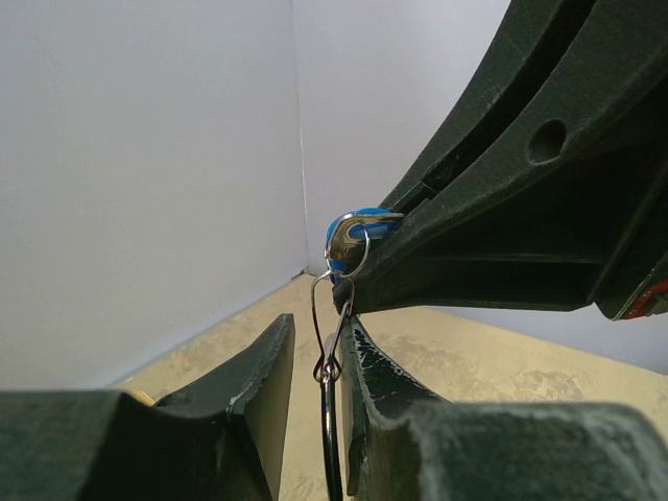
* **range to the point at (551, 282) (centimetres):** 13
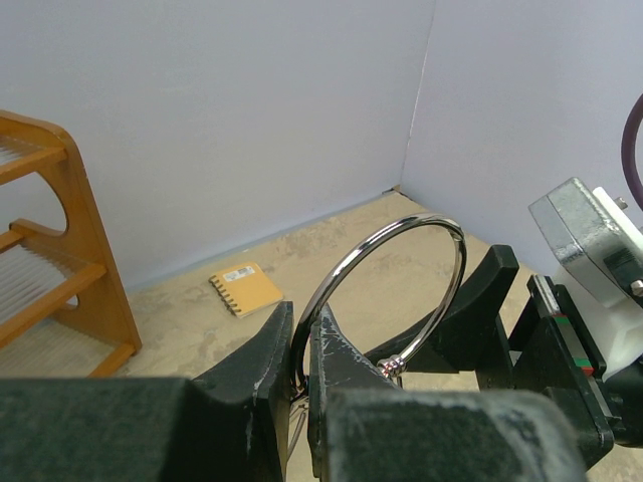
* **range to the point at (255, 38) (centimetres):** 57
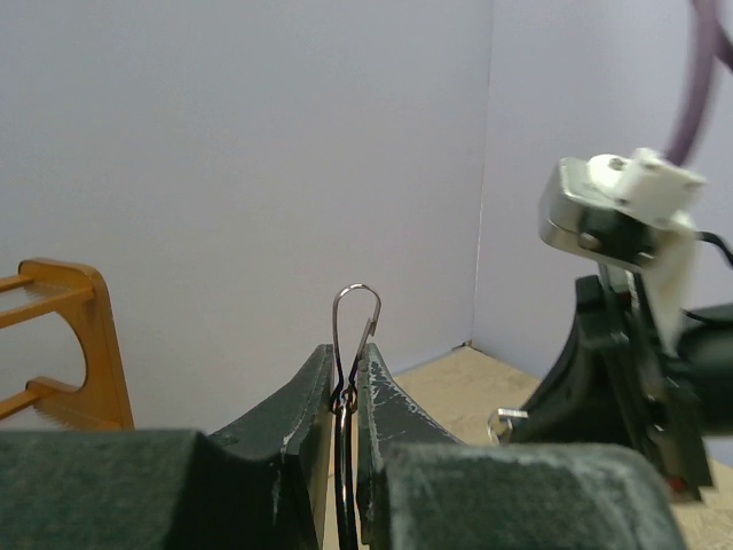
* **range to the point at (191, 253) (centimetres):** 59
